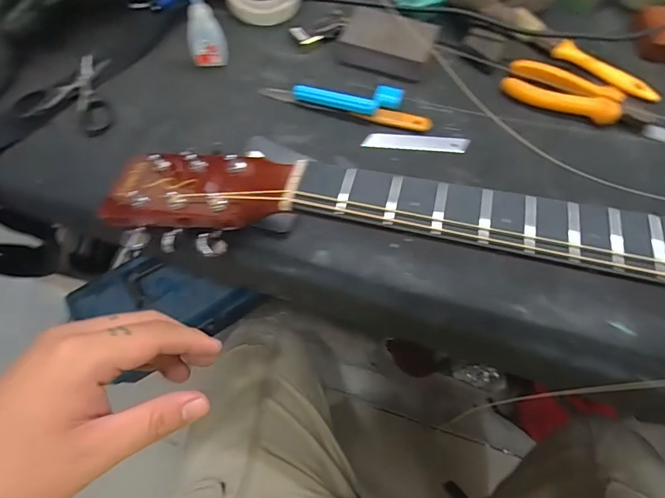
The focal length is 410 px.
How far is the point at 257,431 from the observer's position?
44.7cm

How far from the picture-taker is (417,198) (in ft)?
0.950

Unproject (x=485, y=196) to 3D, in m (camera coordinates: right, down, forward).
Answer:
(0.106, -0.036, 0.287)

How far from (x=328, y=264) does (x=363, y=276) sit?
0.032 meters

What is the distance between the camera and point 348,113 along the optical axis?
17.11 inches

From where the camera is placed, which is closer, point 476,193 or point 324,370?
point 476,193

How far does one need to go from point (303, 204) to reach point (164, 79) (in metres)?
0.285

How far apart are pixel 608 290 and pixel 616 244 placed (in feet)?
0.357

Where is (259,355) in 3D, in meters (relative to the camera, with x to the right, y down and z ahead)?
(-0.089, 0.130, 0.505)

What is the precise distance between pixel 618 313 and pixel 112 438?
1.238ft

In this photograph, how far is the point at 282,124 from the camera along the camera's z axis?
16.70 inches

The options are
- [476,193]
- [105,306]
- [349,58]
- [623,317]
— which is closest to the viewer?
[476,193]

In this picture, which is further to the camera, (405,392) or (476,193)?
(405,392)

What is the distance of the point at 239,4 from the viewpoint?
0.486 m

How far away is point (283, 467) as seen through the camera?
17.08 inches

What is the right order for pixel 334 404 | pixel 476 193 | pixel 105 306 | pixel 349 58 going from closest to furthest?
pixel 476 193, pixel 349 58, pixel 105 306, pixel 334 404

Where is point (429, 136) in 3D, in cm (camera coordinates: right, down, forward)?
(9.9, -11.6, 42.6)

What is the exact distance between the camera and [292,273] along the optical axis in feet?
1.163

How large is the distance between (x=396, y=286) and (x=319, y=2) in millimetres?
381

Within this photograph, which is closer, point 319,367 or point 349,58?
point 349,58

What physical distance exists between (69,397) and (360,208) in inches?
7.82

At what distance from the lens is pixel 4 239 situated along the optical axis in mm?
503

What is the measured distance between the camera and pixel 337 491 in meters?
0.466
